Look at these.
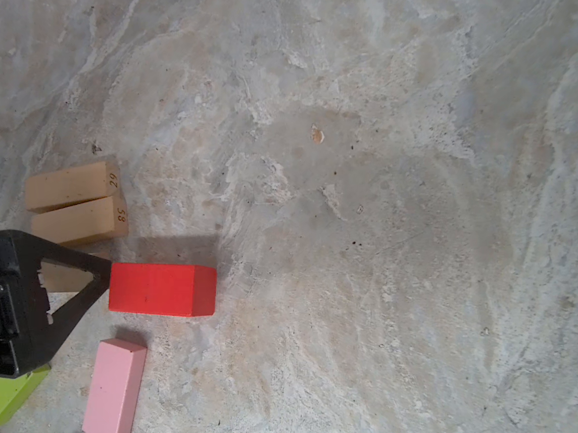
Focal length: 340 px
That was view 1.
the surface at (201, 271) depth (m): 0.21
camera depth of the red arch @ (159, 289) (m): 0.21
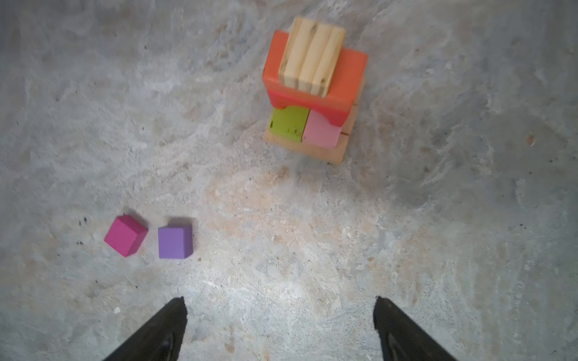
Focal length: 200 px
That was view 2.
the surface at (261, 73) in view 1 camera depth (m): 0.25
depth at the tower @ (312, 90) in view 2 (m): 0.12
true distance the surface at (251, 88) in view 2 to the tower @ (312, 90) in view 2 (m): 0.11
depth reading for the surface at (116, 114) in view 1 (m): 0.27
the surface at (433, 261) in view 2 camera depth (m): 0.19
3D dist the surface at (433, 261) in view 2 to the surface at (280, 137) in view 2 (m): 0.18
